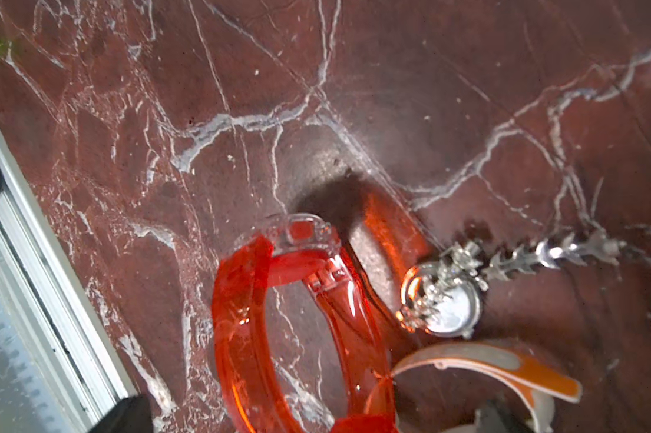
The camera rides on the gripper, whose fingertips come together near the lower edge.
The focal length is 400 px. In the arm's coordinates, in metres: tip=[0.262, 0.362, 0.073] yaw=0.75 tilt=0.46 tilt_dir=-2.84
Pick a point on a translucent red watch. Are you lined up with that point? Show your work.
Translucent red watch: at (234, 333)
Spot straight below the gripper: (378, 289)
Gap right in the picture ≈ -0.028 m
Gap up in the picture ≈ 0.008 m, ignoring height (the point only appears below the landing spot because of the viewpoint)
Picture right, in the arm's axes = (cos(yaw), sin(yaw)) = (cos(0.75), sin(0.75)) = (0.732, 0.682)
Picture up, in the arm's axes = (-sin(yaw), cos(yaw)) = (-0.682, 0.732)
Move = gap right × picture right + gap up × picture up = -0.028 × (0.732, 0.682) + 0.008 × (-0.682, 0.732) = (-0.026, -0.013) m
New position = tip + move = (0.262, 0.362) + (-0.026, -0.013) = (0.236, 0.349) m
Distance to move = √((-0.026)² + (-0.013)²) = 0.029 m
Lined up (within 0.02 m)? 0.029 ≥ 0.02, so no
